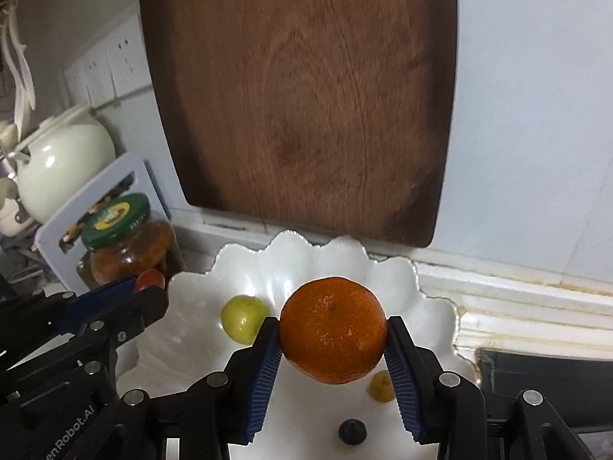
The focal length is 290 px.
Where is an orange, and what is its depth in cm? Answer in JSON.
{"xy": [331, 329], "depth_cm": 10.1}
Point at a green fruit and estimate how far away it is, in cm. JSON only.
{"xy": [244, 317], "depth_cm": 24.8}
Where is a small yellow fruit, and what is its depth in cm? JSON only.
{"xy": [381, 386], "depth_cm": 21.3}
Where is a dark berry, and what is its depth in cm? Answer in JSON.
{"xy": [352, 431], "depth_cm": 19.1}
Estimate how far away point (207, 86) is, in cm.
20.1
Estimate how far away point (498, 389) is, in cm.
21.3
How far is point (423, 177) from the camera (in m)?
0.192
